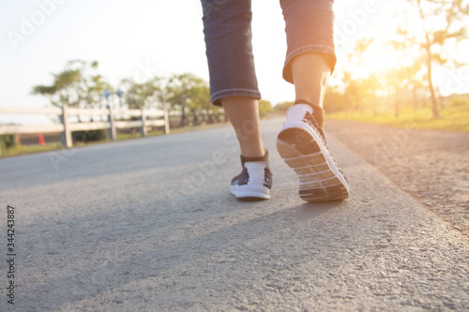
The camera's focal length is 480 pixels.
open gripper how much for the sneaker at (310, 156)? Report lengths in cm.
9.3
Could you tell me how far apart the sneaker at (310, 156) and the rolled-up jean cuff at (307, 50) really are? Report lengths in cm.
25.3
